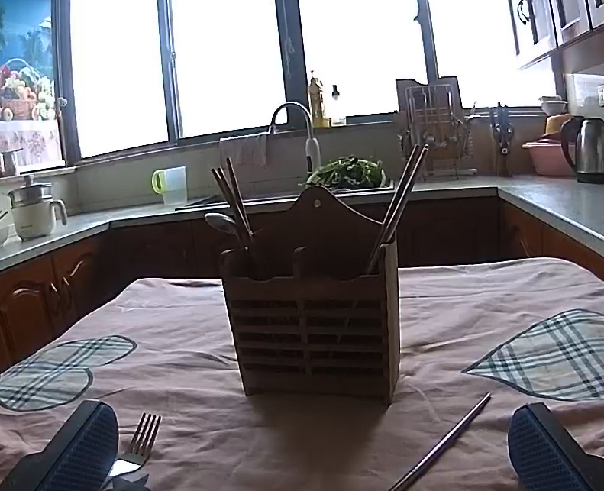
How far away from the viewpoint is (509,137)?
1718 millimetres

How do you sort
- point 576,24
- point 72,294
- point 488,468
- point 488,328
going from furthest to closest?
point 72,294 → point 576,24 → point 488,328 → point 488,468

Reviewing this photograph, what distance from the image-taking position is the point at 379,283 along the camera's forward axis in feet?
1.209

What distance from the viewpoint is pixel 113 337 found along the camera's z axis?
0.597 meters

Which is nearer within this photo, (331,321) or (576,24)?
(331,321)

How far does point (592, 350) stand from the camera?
15.46 inches

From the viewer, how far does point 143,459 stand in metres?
0.330

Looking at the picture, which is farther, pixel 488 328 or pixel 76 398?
pixel 488 328

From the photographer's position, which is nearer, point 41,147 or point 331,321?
point 331,321

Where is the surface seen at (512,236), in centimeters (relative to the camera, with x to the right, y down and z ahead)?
(61.1, -3.1, 127.2)

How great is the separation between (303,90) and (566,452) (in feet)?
7.424

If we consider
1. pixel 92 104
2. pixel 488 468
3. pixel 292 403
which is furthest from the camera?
pixel 92 104

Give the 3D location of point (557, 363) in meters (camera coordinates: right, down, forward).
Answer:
(0.245, 0.110, 0.393)

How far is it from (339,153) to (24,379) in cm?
174.3

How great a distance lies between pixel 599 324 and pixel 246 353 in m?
0.382

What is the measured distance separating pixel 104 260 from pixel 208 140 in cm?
89.6

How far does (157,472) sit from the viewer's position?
12.23 inches

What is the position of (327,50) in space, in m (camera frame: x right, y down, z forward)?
(0.123, -0.956, 2.162)

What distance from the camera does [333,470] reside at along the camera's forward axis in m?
0.301

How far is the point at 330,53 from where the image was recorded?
2164 mm

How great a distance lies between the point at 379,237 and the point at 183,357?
265mm

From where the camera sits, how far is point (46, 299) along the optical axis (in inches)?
52.92

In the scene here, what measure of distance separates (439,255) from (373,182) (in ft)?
1.258
